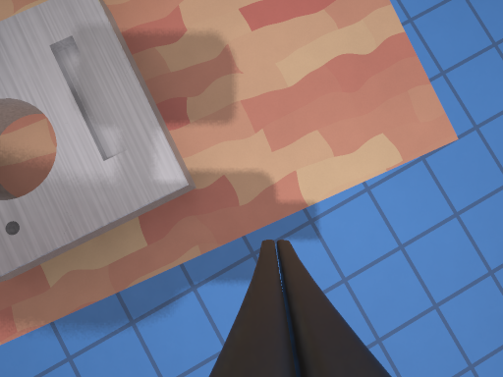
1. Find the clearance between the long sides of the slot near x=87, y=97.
1.2 cm
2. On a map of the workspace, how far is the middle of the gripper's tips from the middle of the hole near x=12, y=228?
12.2 cm
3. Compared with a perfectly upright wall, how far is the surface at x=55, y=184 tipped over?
90°
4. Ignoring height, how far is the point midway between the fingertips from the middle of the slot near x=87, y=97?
11.3 cm
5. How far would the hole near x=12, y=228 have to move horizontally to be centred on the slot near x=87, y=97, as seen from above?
7.1 cm
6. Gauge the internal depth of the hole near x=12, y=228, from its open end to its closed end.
0.5 cm
